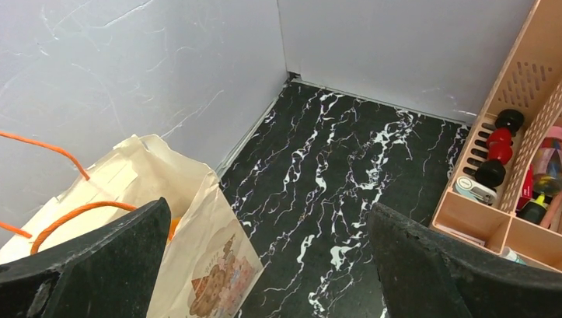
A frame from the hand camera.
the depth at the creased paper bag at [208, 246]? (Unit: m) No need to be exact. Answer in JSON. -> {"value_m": 0.34}
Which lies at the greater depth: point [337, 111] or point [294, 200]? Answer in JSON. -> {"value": "point [337, 111]"}
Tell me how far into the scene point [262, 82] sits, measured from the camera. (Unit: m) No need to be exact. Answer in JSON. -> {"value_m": 0.74}
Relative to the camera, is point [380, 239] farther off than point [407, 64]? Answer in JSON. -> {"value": false}
